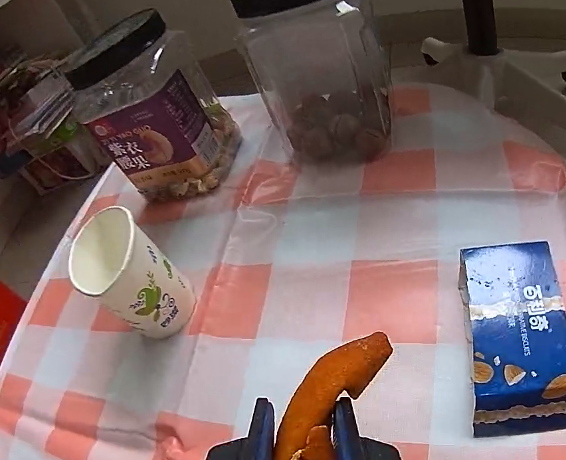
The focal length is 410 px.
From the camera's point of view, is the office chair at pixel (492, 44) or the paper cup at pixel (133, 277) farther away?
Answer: As for the paper cup at pixel (133, 277) and the office chair at pixel (492, 44), the farther away is the office chair.
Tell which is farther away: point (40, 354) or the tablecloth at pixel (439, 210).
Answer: In terms of distance to the camera, between point (40, 354) and the tablecloth at pixel (439, 210) the larger belongs to point (40, 354).
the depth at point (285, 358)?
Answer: Looking through the camera, point (285, 358) is about 9.3 inches away.
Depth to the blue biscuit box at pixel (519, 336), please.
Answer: The distance from the camera to the blue biscuit box at pixel (519, 336) is 7.0 inches.
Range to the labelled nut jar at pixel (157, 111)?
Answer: The labelled nut jar at pixel (157, 111) has a depth from the camera of 12.2 inches.
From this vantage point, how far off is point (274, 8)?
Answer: Relative to the camera, point (274, 8) sits at a depth of 10.0 inches.
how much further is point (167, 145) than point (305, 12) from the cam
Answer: With point (305, 12) set to zero depth, point (167, 145) sits at 3.4 inches.
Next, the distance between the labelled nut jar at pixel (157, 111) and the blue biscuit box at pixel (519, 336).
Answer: The distance separating the labelled nut jar at pixel (157, 111) and the blue biscuit box at pixel (519, 336) is roughly 11.6 inches.
